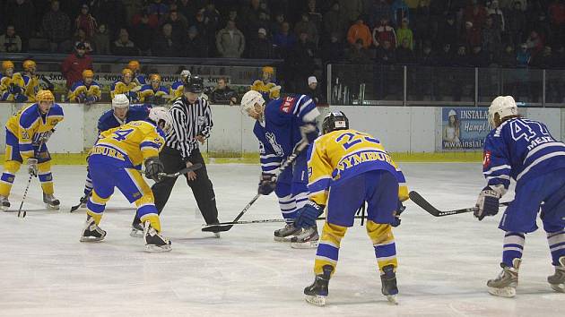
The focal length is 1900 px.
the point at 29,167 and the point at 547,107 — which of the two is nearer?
the point at 29,167

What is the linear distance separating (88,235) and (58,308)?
5188 millimetres

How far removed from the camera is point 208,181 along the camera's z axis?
53.5 feet

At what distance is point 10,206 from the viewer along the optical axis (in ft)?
66.2

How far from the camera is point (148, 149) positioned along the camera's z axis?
46.7ft

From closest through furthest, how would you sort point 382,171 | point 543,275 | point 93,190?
point 382,171 → point 543,275 → point 93,190

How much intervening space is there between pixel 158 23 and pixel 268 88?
2.77 metres

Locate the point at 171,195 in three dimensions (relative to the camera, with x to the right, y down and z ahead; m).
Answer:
(-1.32, 0.44, 22.69)

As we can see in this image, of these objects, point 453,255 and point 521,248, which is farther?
point 453,255

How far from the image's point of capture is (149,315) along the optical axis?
32.7 feet

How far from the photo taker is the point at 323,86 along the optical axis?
32.2 m

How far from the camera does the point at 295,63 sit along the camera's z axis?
110ft

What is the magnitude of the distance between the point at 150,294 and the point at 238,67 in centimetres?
2293

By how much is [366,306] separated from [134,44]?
23.2 m

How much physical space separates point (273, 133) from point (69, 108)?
14.1 meters

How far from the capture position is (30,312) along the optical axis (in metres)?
10.1

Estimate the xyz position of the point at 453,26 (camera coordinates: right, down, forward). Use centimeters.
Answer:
(333, -258, 3703)

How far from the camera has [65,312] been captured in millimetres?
10078

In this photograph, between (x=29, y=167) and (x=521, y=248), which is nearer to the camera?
(x=521, y=248)

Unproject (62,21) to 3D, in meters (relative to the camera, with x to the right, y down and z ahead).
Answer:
(-3.79, -2.36, 32.69)

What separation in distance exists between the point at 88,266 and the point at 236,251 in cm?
185

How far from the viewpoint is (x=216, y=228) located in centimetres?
1616

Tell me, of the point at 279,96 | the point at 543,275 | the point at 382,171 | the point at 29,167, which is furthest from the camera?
the point at 279,96
